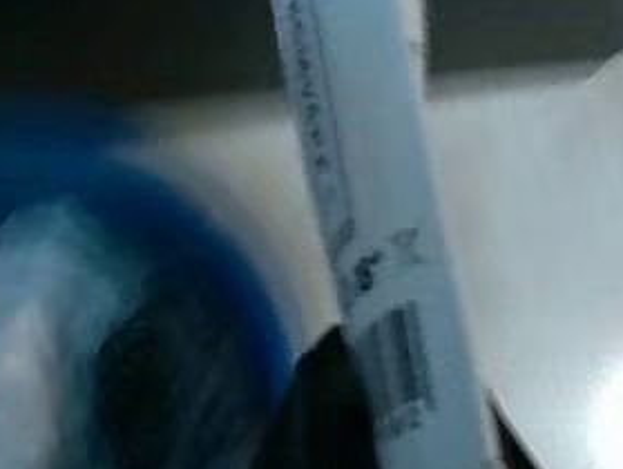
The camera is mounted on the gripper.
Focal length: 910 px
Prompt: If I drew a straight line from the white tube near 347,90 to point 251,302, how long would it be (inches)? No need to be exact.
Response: 18

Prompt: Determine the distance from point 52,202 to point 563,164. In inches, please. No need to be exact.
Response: 21

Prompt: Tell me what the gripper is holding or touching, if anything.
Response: Apparently a long, pale object with a barcode

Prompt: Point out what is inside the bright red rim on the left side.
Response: The rim on the left is blue, not red, and what's inside it is too blurry to identify.

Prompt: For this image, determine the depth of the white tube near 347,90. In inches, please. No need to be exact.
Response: 3

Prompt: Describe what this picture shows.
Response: A blurry close-up shows a long, pale object with dark printing and a barcode, next to something round and blue on a light surface.

